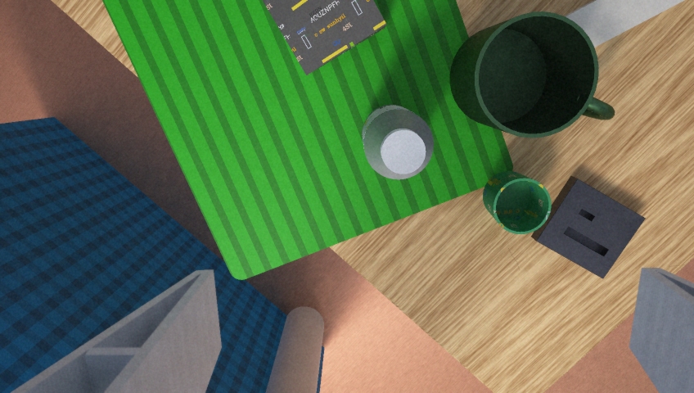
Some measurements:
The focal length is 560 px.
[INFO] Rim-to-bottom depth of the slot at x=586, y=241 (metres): 0.01
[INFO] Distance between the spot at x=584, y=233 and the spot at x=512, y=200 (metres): 0.07
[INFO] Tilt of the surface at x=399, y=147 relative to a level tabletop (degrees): 0
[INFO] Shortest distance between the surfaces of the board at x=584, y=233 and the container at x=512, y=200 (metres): 0.02
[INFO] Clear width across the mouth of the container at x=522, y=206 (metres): 0.04
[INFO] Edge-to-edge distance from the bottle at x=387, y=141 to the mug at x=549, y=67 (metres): 0.04
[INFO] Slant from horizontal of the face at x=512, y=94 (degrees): 0
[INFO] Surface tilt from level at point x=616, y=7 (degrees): 0
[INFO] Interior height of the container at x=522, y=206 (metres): 0.04
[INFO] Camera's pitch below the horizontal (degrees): 78
